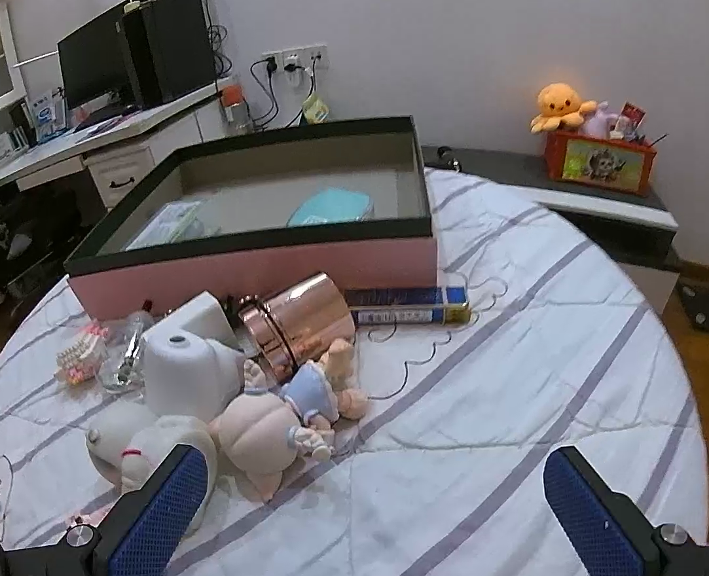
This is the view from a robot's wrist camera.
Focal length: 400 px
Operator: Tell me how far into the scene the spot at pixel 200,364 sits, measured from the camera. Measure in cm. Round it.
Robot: 18cm
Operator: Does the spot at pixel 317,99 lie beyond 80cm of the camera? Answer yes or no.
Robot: Yes
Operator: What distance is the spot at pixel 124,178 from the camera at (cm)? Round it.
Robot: 108cm
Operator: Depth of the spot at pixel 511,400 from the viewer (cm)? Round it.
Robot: 19cm
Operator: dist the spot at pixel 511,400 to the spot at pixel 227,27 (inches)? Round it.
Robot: 61in
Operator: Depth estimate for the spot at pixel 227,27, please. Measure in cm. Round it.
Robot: 122cm
